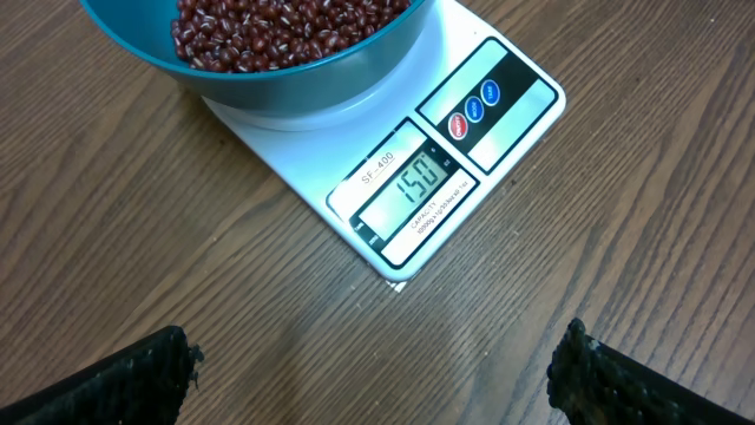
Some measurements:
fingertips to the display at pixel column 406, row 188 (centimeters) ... 13
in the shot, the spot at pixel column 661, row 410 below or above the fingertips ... below
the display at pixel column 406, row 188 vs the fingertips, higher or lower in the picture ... higher
